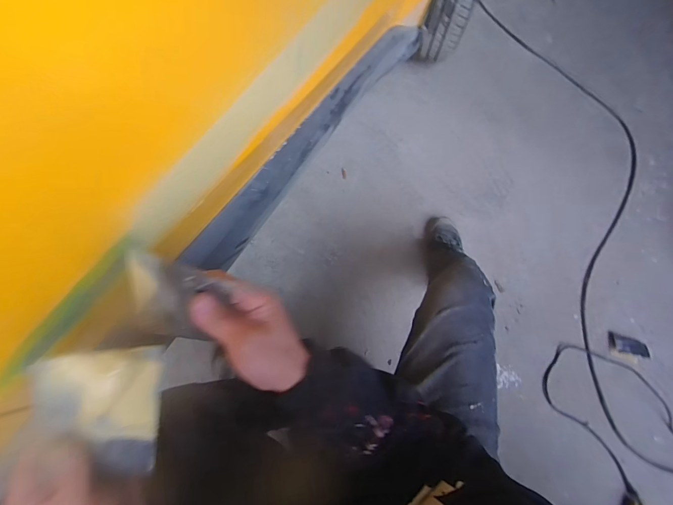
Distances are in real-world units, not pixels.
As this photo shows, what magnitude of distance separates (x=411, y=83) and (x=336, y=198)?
494 millimetres

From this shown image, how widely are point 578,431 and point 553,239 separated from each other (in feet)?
1.921

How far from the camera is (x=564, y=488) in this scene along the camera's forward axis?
0.866m

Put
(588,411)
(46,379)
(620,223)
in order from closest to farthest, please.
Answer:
(46,379), (588,411), (620,223)

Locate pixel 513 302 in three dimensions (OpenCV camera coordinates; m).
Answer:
(0.526, 0.150, 1.000)

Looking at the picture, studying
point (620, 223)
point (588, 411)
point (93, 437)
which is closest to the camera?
point (93, 437)

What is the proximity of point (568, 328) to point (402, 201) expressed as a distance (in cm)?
62.8

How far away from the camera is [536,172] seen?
1.220 metres

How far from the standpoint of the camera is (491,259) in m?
1.047

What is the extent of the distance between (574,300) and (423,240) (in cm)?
51.1

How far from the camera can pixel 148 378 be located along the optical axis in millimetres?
256

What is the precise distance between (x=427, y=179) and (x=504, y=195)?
0.256m

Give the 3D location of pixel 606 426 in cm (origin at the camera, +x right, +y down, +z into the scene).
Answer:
(73.5, 47.4, 91.3)

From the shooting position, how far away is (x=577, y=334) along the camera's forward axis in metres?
1.005

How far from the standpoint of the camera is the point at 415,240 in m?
1.036

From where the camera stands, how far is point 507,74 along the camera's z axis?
139.5cm

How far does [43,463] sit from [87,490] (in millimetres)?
36

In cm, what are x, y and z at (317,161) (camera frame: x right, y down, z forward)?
(-5.9, -28.0, 103.7)

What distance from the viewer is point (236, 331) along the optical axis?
10.34 inches

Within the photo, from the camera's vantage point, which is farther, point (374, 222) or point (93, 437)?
point (374, 222)

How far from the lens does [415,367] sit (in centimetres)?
54.3

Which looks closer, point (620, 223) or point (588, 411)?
point (588, 411)
